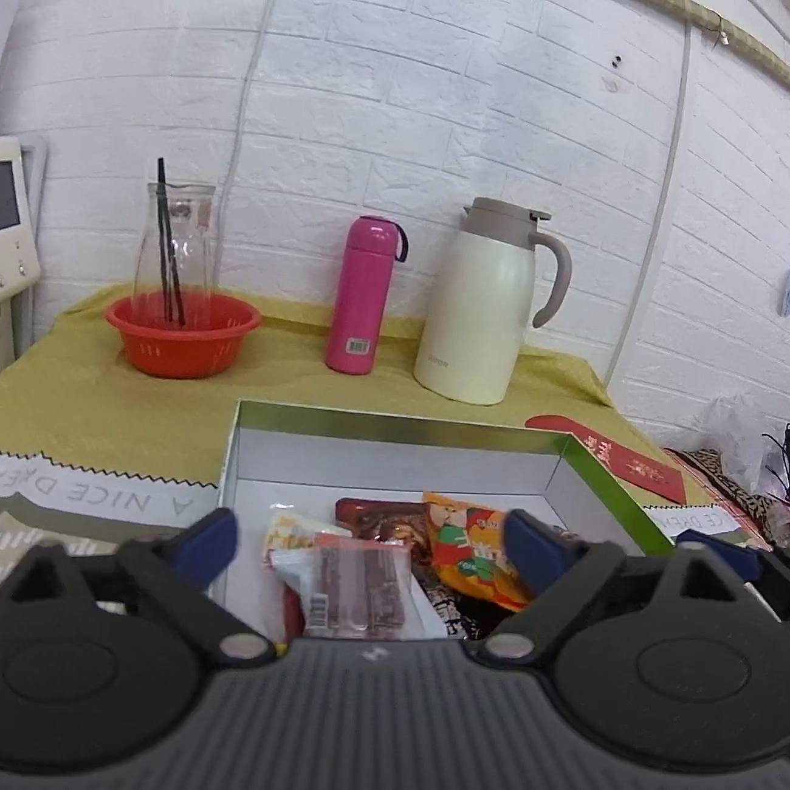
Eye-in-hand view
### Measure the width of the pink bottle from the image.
roughly 61 mm

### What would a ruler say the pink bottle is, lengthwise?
roughly 199 mm

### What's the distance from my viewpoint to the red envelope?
roughly 487 mm

